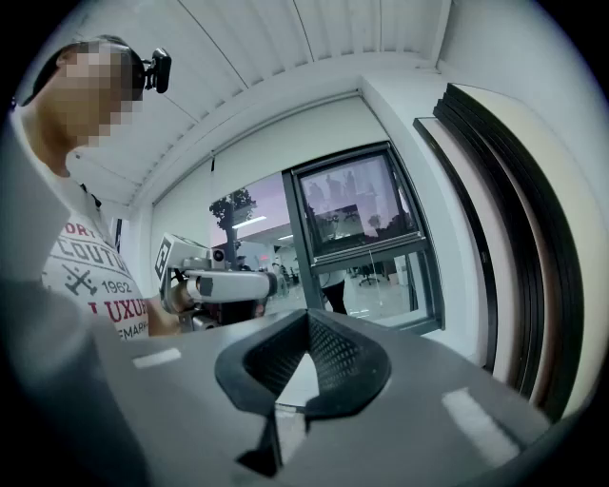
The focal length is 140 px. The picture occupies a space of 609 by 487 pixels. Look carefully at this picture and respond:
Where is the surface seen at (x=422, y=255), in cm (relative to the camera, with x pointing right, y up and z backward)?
(87.1, -10.9, -91.3)

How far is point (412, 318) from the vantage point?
3.197 ft

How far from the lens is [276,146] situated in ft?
3.58

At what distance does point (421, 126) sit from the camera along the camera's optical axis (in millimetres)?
580

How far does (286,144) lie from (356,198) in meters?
0.73

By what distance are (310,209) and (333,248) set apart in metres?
0.33

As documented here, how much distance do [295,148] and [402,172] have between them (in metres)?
0.83

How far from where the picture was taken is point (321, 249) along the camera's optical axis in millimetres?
1009

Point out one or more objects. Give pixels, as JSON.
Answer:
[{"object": "window", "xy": [365, 238]}]

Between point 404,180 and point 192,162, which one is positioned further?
point 192,162

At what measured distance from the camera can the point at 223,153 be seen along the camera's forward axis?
4.182 feet

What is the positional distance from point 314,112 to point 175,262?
151.7cm

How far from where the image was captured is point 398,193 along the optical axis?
91.1cm

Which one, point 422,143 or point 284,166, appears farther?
point 284,166

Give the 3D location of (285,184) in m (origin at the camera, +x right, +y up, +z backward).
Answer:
(-0.160, 0.439, -1.058)

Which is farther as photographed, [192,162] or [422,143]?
[192,162]

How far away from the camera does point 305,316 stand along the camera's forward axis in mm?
98

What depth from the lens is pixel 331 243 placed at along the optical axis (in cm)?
99.7
